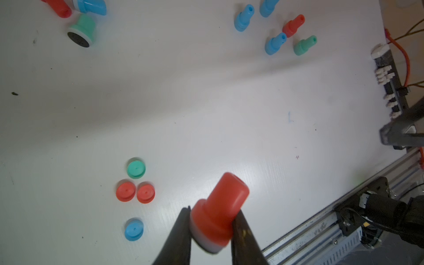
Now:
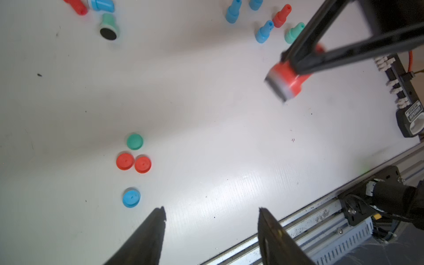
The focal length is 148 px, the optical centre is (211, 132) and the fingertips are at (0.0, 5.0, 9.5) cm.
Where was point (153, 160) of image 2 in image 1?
[156, 187]
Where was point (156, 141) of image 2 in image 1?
[159, 166]
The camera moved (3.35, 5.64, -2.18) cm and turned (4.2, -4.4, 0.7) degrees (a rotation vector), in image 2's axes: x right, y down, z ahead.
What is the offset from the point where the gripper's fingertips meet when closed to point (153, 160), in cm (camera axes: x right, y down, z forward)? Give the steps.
Same point in image 1: (156, 187)
Lens distortion: small
With the camera's turn undone = (156, 187) rotated by (-4.2, 4.4, -0.7) degrees = (168, 199)
Parallax in y = 199 - 160 = 39 px
Pixels from centre = 199 - 132 = 67 px
Depth = (focal length * move down - pixels from centre * move ahead) / parallax = (148 * 5.64 - 67 * (-2.18)) / 39 = (834.72 - (-146.06)) / 39 = 980.78 / 39 = 25.1 cm
Right of the camera ~ -9.8 cm
Down from the camera ~ 4.5 cm
Offset = (right, down, depth) - fingertips = (-9.8, 4.5, 25.1) - (0.0, 5.0, 9.5) = (-9.8, -0.5, 15.6) cm
Would the fingertips close on that exact spot? no
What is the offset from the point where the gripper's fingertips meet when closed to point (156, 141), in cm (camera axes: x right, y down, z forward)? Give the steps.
Same point in image 1: (159, 166)
Lens distortion: small
With the camera's turn undone = (159, 166) rotated by (-4.2, 4.4, -0.7) degrees = (171, 177)
Parallax in y = 177 - 141 = 36 px
Pixels from centre = 177 - 132 = 45 px
Depth = (focal length * move down - pixels from centre * move ahead) / parallax = (148 * 5.64 - 45 * (-2.18)) / 36 = (834.72 - (-98.1)) / 36 = 932.82 / 36 = 25.9 cm
Right of the camera ~ -9.6 cm
Down from the camera ~ 1.4 cm
Offset = (right, down, depth) - fingertips = (-9.6, 1.4, 25.9) - (0.0, 5.0, 9.5) = (-9.6, -3.6, 16.4) cm
Would the fingertips close on that exact spot? no
